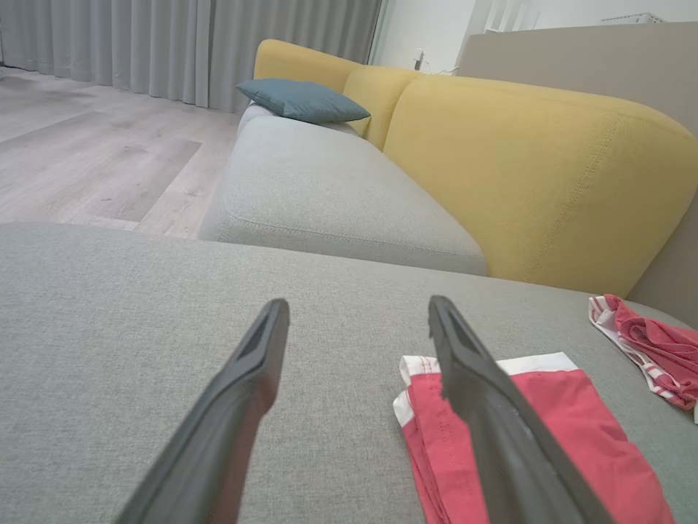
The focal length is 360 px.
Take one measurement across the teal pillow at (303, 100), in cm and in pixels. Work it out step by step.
Actual size: about 64.9 cm
Edge pixels: (237, 85), (368, 115)
Size in the image = sqrt((368 - 237)^2 + (115 - 85)^2) = 134 px
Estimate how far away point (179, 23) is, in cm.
289.3
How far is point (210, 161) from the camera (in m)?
1.874
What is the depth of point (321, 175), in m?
0.783
